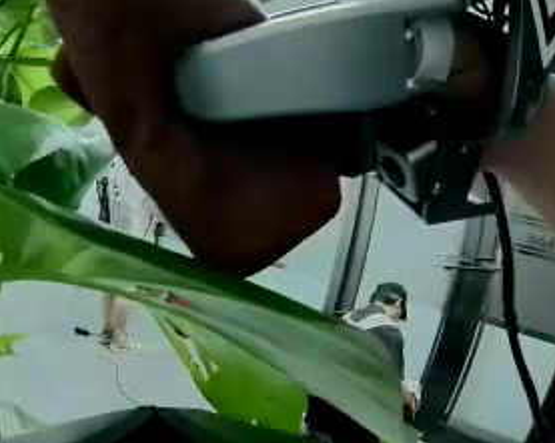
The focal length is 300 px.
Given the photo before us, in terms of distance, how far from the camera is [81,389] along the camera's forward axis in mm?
1240

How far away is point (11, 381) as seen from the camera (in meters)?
1.02

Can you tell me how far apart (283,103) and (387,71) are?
41 millimetres

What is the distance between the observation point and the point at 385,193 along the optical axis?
228.6 cm

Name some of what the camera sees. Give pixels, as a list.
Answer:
- long leaf [179, 283]

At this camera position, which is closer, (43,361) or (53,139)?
(53,139)

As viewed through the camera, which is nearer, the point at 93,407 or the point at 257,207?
the point at 257,207

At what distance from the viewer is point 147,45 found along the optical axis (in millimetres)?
100

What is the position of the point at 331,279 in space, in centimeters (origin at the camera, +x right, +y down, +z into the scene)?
(39.7, 40.9, 226.0)

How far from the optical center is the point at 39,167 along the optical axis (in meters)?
0.09

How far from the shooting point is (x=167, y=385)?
161.5cm

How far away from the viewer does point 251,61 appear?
10.4cm

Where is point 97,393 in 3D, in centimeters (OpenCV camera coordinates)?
(-92.1, 95.2, 126.9)

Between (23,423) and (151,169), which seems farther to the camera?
(23,423)

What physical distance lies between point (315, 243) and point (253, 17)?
2.41 metres

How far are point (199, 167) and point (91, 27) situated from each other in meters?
0.07

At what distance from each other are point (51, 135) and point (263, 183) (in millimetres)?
92

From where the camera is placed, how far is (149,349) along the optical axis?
1.98 metres
